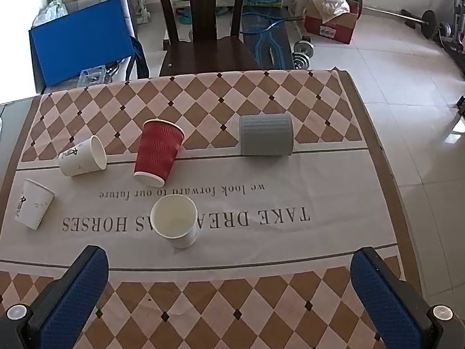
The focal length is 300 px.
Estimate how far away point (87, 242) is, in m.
0.516
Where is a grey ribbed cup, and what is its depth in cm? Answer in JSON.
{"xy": [266, 135], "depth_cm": 55.9}
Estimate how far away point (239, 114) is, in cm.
68.1
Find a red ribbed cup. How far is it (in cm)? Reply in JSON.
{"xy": [157, 151], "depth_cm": 54.7}
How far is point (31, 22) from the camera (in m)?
1.016
